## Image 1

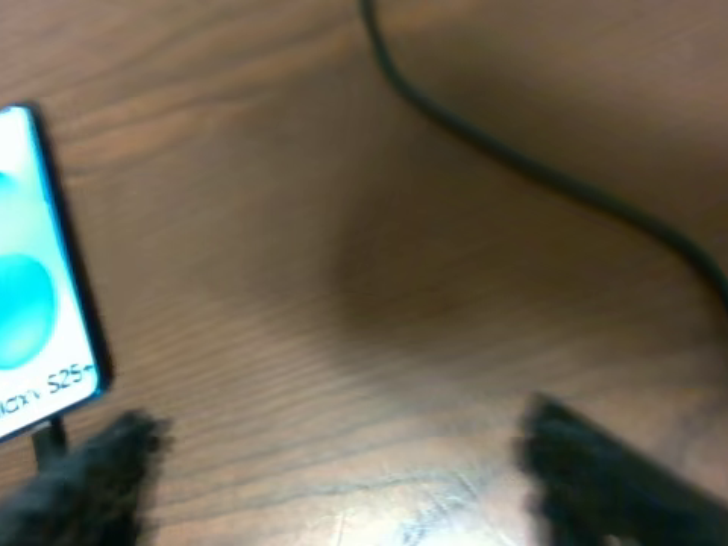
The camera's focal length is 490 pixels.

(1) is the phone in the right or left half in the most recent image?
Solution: left
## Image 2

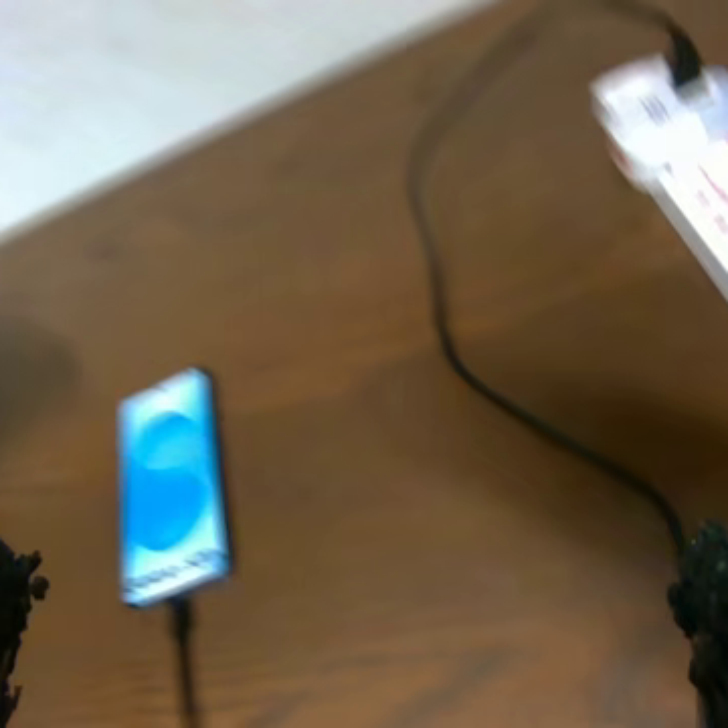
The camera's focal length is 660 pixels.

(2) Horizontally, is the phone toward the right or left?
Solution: left
